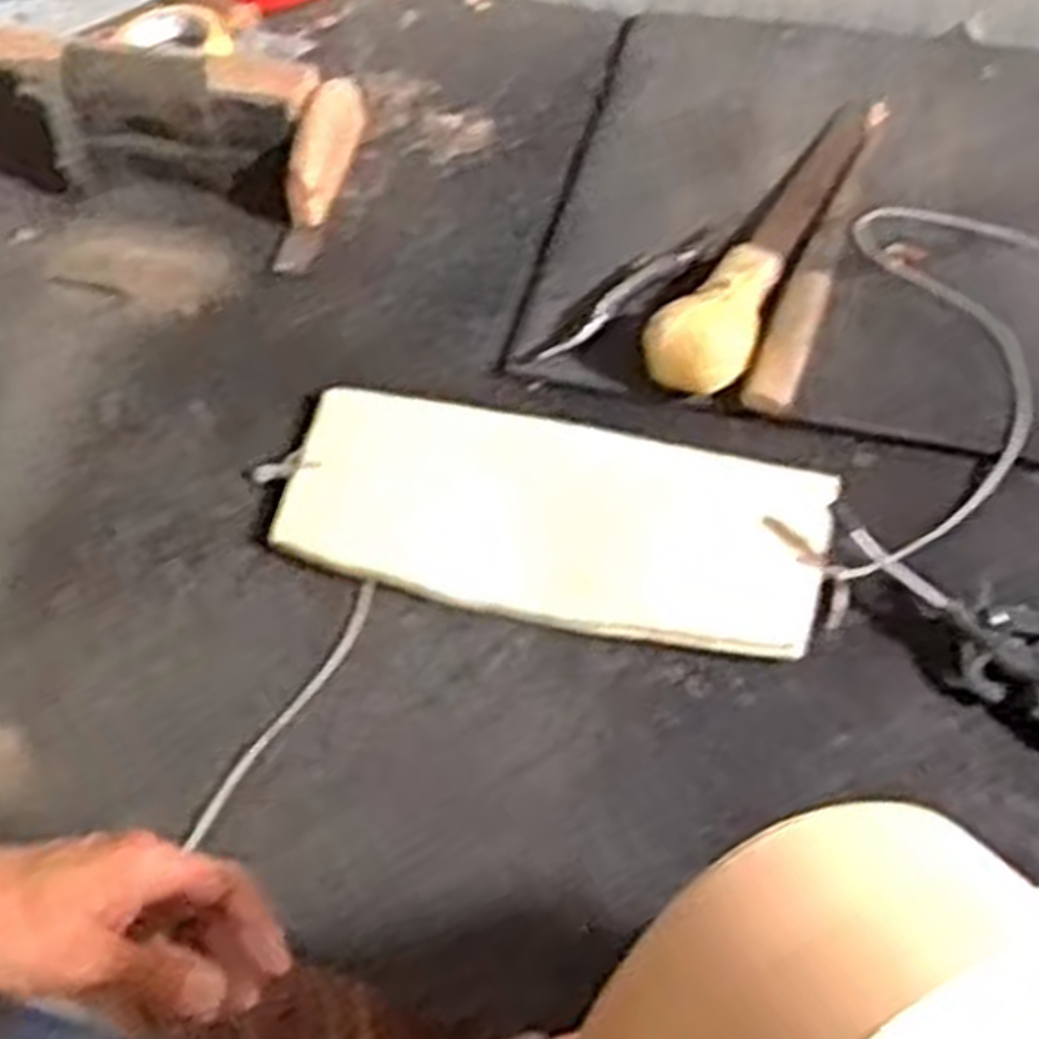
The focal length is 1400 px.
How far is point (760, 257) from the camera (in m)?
0.998
